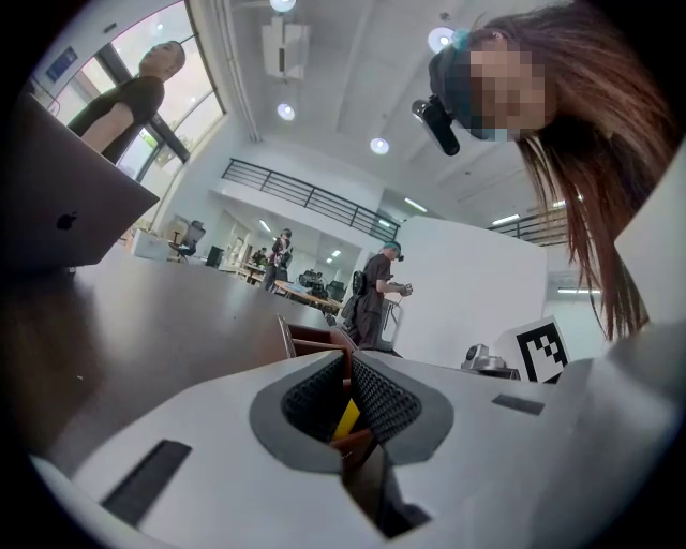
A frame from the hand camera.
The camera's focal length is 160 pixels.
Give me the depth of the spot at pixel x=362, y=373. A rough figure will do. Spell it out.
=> nine centimetres
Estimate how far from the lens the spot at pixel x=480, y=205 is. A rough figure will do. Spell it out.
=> four hundred twenty-one centimetres
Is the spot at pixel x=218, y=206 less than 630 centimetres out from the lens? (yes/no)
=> yes
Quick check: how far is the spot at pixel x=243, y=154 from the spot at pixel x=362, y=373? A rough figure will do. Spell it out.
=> five hundred forty centimetres
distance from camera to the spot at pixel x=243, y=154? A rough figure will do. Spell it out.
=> three hundred thirty-eight centimetres
